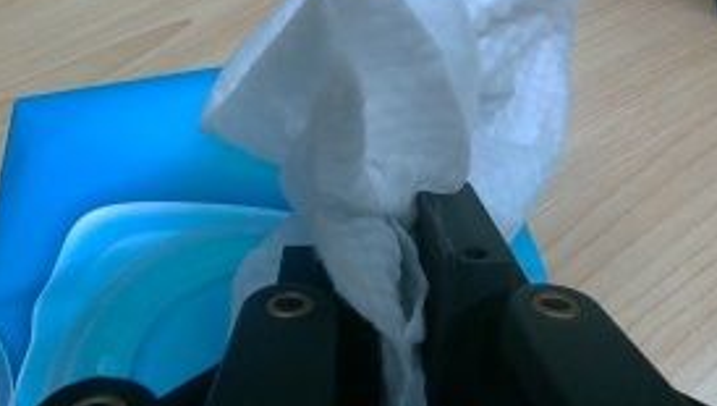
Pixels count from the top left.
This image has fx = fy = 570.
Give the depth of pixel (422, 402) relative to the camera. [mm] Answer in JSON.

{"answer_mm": 81}

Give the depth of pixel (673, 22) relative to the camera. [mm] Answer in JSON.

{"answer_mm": 227}

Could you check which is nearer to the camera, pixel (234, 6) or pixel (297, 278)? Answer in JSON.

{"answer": "pixel (297, 278)"}

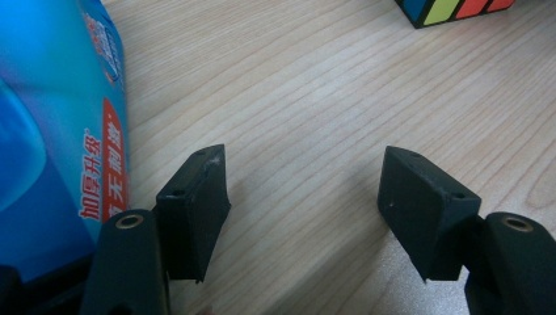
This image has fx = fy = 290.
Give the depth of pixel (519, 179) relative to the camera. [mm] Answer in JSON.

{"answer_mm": 110}

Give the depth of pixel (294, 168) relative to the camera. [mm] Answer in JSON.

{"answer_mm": 114}

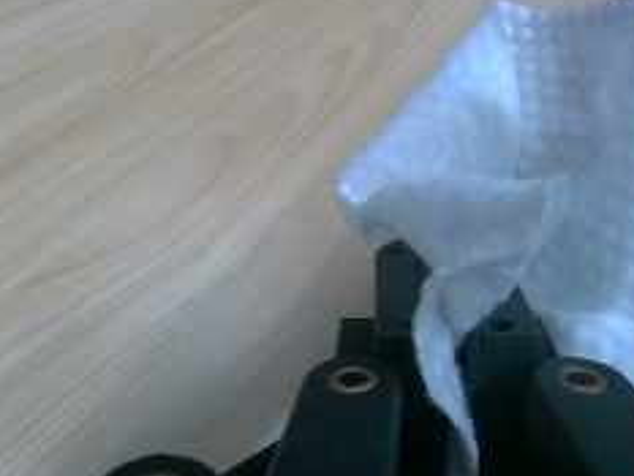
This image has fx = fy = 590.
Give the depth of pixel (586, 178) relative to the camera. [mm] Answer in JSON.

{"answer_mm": 86}

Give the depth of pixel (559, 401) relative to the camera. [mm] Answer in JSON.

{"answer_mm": 64}

